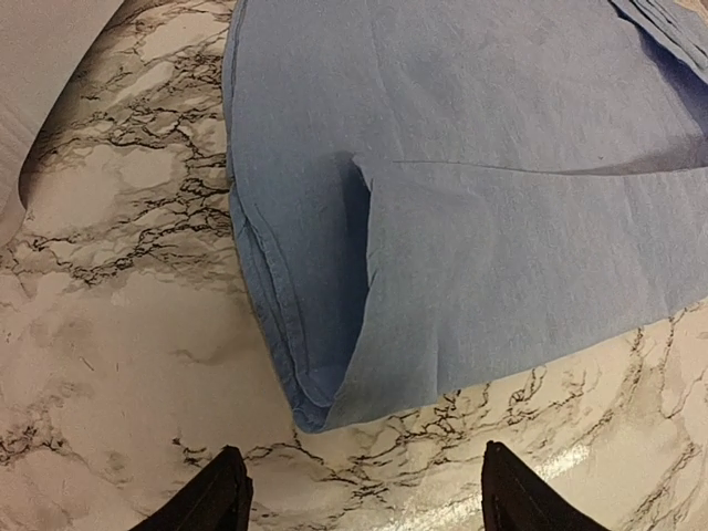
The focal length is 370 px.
The scene depth at point x=550, y=288 is 16.6 centimeters.
Point x=56, y=454 appears at a camera distance of 12.3 centimeters.
The distance from point x=612, y=403 to point x=285, y=447 is 16.7 centimeters.
In this photo, of point x=612, y=403 and point x=112, y=451, the one closer to the camera is point x=112, y=451.
